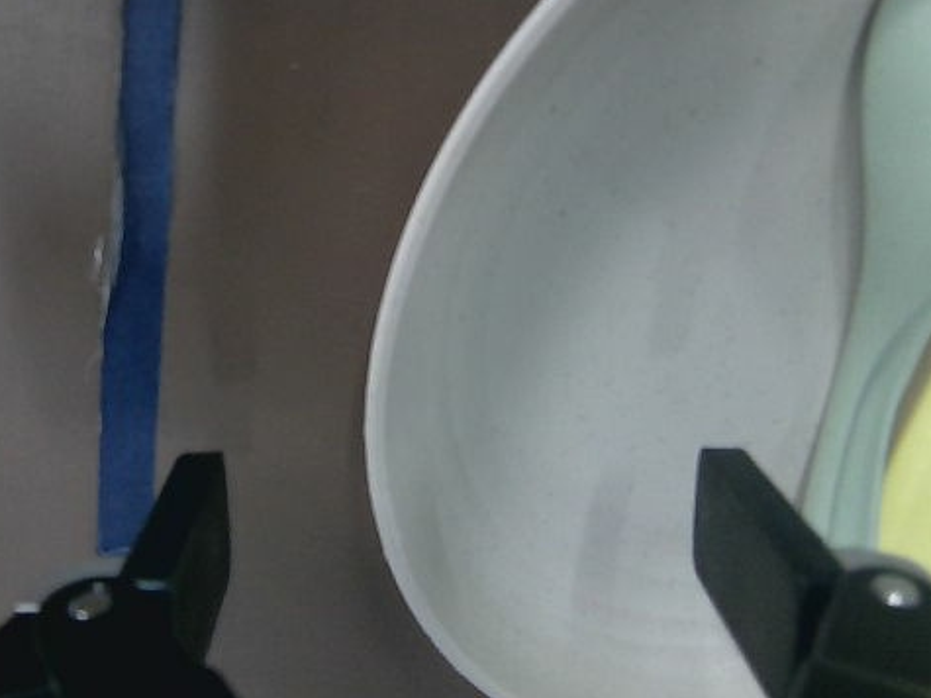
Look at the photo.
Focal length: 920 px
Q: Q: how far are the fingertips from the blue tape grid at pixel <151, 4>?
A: 3.7 in
